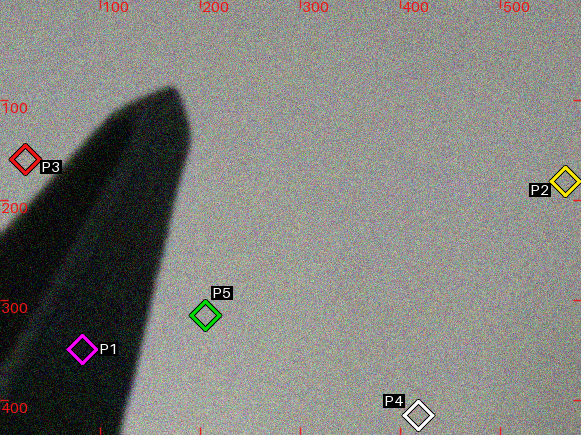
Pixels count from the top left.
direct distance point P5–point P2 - 4.9 inches.
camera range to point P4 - 9.2 inches.
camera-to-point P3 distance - 12.7 inches.
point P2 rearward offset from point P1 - 7.4 inches.
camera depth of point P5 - 10.5 inches.
